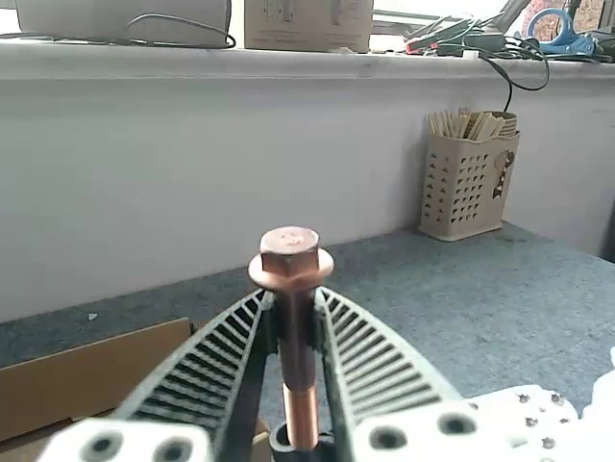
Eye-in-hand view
- Give me the depth of the bolt at (290, 270). (in meters) Tell me briefly.
- 0.109 metres or so.
- Point (279, 44) or point (116, 180): which one is farther away from the camera? Answer in a sentence.
- The more distant is point (279, 44).
- What's the distance to point (432, 92) from the camera position in meters? Answer in a sentence.
- Point (432, 92) sits about 0.647 metres away.
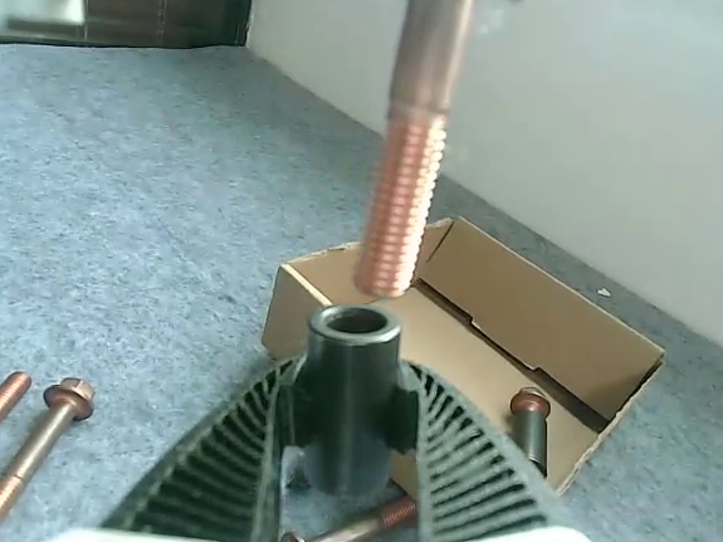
- Give me the depth of point (198, 204). (in meters) Tell me briefly.
- 0.415 metres or so.
- The sleeve at (350, 408) or point (231, 59): which one is farther away from the camera? Answer in a sentence.
- The more distant is point (231, 59).
- What's the distance to point (345, 375) from the camera position in meters? Answer in a sentence.
- Point (345, 375) sits about 0.104 metres away.
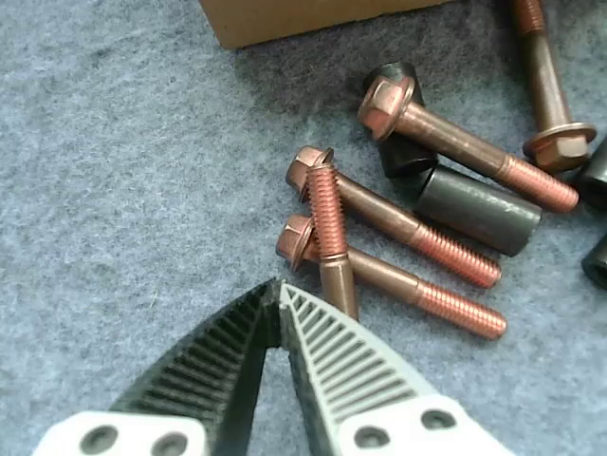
- Give me the depth of the dark sleeve at (403, 152). (in meters) Tell me briefly.
- 0.134 metres or so.
- The grey sleeve at (479, 211) or point (31, 141): which one is farther away from the camera? Answer in a sentence.
- The more distant is point (31, 141).
- What's the distance to point (385, 402) from the camera position in meters? Answer in a sentence.
- Point (385, 402) sits about 0.080 metres away.
